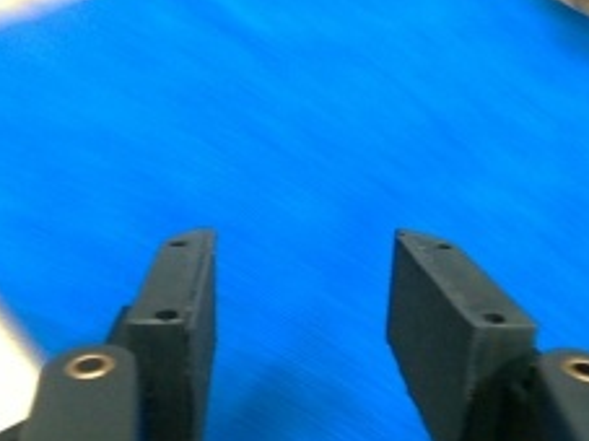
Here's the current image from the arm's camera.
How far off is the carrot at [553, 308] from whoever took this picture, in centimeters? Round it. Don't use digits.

No carrot in this image.

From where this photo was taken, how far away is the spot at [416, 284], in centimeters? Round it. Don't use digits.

Nine centimetres.

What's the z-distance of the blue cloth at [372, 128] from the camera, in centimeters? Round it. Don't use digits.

Twenty-one centimetres.

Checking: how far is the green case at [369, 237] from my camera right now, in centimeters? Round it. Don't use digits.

Not visible.

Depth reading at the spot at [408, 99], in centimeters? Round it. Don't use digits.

Twenty-two centimetres.

